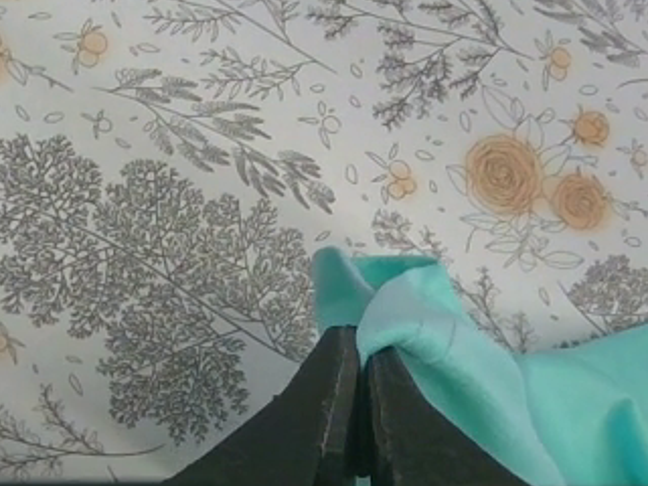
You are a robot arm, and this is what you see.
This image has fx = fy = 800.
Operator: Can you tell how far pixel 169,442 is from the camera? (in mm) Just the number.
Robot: 316
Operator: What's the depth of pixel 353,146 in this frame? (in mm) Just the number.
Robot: 358
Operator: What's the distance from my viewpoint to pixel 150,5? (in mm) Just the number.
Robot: 351
